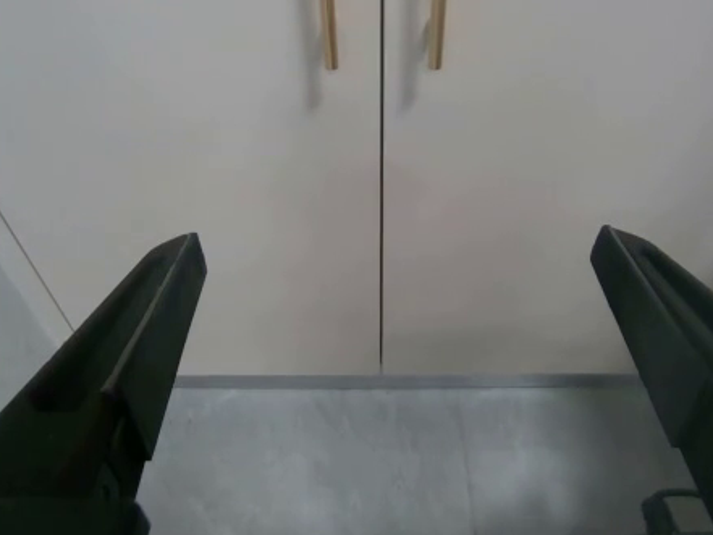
Compute the depth of point (455, 249) in camera coordinates.
a: 35 centimetres
b: 54 centimetres
c: 83 centimetres
b
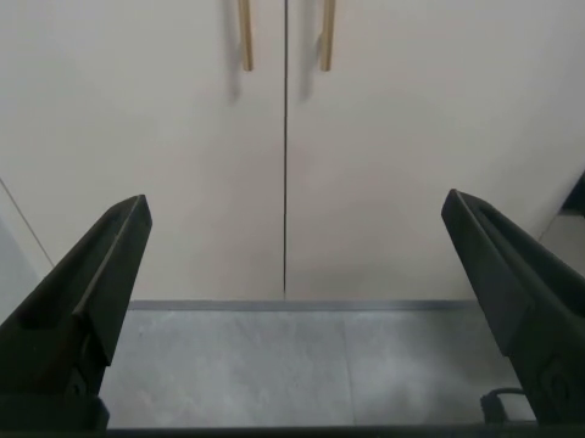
Compute the depth of the closed cabinet doors at (277, 146) in camera coordinates.
a: 32 centimetres
b: 109 centimetres
c: 48 centimetres
d: 72 centimetres
c
